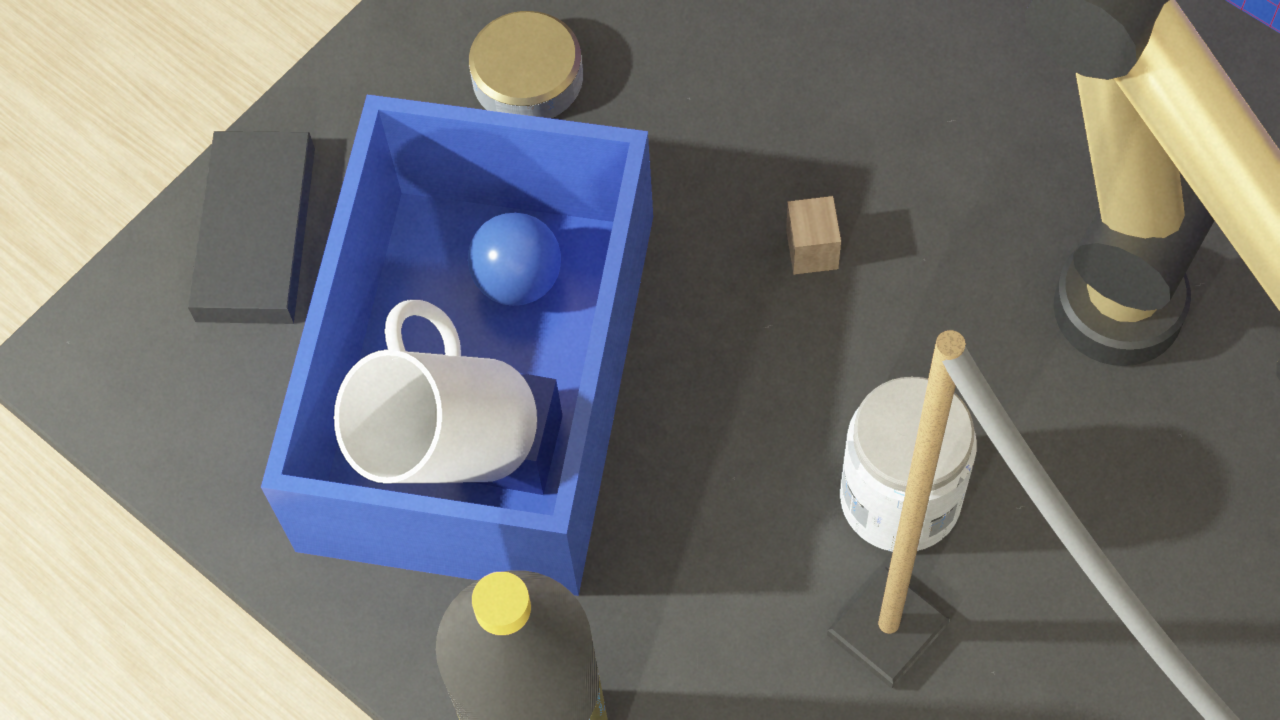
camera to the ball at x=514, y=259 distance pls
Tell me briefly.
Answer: It's roughly 4.9 feet from the lens.
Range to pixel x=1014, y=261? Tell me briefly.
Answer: Roughly 5.0 feet from the viewpoint.
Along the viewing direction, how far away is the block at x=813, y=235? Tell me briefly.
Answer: Looks like 4.9 feet.
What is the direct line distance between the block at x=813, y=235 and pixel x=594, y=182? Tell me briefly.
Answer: Best guess: 0.5 feet.
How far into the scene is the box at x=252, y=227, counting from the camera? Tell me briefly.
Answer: The box at x=252, y=227 sits about 5.1 feet away.
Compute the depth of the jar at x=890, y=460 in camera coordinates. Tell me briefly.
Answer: Estimated at 4.4 feet.
